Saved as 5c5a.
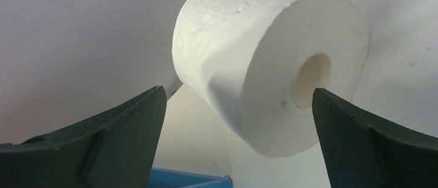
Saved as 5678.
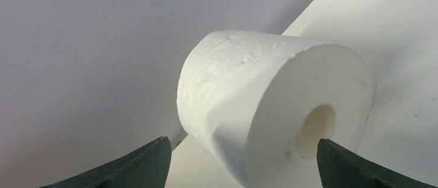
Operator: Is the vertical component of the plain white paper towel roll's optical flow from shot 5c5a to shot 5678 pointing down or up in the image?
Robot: down
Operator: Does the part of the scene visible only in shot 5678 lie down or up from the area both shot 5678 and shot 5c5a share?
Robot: up
